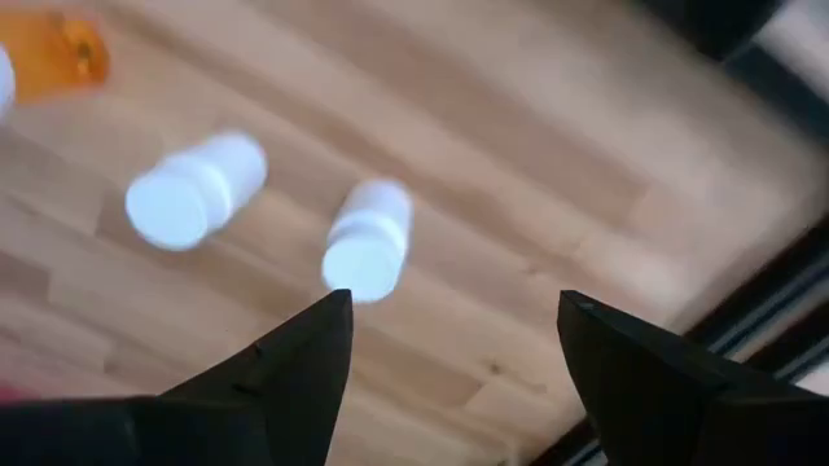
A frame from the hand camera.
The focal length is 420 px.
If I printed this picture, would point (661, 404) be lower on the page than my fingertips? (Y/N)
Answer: Y
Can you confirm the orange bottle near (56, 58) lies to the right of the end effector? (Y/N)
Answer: N
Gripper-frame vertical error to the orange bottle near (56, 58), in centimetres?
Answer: up: 6.4 centimetres
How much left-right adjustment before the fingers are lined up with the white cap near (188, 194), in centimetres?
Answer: left: 10.9 centimetres
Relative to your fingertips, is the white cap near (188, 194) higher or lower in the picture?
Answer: higher
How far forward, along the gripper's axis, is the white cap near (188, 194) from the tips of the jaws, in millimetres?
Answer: 75 millimetres
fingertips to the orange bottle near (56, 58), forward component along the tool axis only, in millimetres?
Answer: 119 millimetres
